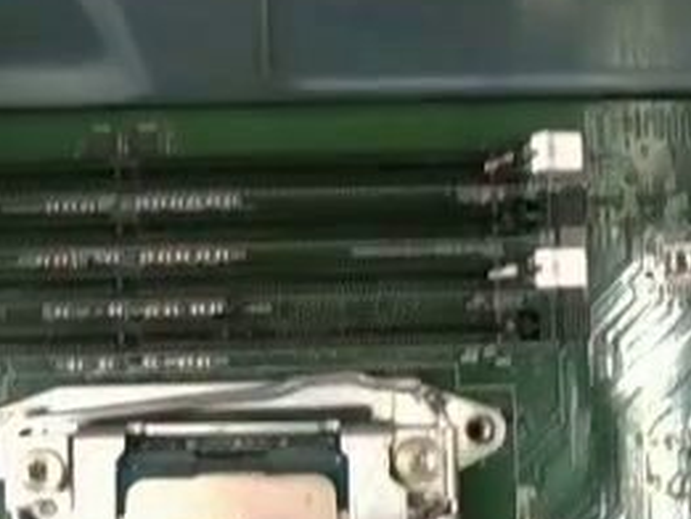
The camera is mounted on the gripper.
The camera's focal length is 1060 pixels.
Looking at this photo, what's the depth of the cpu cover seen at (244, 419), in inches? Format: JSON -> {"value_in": 7.6}
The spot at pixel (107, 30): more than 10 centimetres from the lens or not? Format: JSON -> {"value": true}
